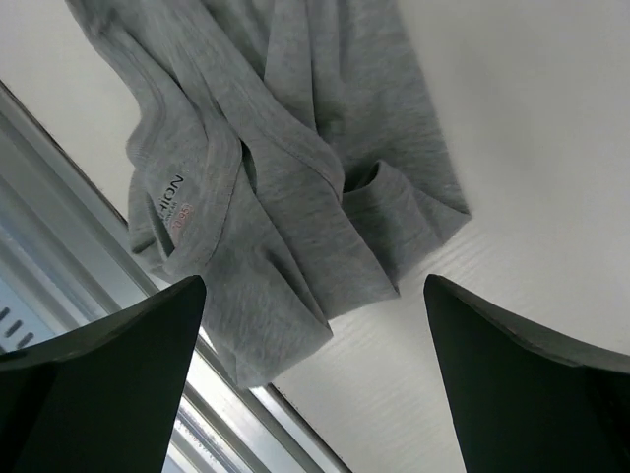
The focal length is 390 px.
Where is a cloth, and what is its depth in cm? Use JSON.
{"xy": [293, 182], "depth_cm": 15.7}
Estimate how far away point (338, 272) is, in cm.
17.5
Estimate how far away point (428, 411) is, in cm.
23.3
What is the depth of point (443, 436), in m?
0.235
